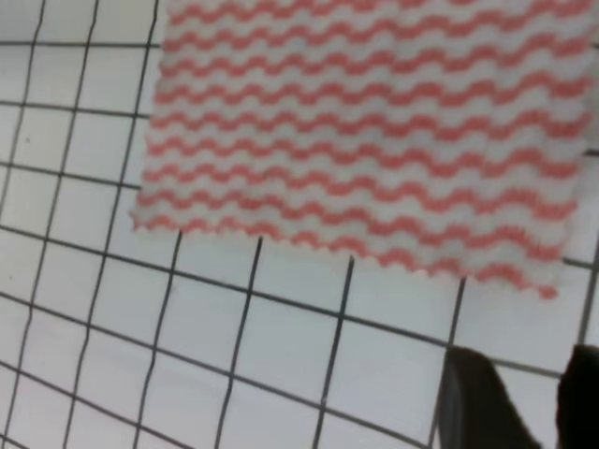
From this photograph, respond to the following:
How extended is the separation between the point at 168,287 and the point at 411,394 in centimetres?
13.2

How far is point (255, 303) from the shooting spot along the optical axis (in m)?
0.264

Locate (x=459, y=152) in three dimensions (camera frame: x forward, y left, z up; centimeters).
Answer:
(22.6, -6.7, 3.5)

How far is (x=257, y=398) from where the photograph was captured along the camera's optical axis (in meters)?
0.258

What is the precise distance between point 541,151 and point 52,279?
0.864 feet

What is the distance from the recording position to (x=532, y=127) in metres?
0.213

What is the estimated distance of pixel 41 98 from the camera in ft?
1.156

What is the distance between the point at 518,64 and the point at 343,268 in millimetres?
105

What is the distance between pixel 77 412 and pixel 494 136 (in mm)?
251

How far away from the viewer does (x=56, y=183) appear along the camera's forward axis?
1.108 ft

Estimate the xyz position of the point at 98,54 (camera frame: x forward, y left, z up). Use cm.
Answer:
(33.4, 11.1, 10.9)

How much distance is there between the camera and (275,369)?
0.255m

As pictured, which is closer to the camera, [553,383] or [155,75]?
[553,383]

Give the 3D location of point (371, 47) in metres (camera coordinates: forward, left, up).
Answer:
(0.250, -0.036, 0.085)

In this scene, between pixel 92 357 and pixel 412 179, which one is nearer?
pixel 412 179

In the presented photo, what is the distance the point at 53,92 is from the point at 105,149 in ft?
0.197

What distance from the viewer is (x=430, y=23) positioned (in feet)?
0.784

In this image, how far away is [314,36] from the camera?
26.4 centimetres

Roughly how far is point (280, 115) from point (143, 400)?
0.157m

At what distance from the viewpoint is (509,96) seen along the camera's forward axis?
8.62 inches

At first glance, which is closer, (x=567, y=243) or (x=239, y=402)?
(x=567, y=243)
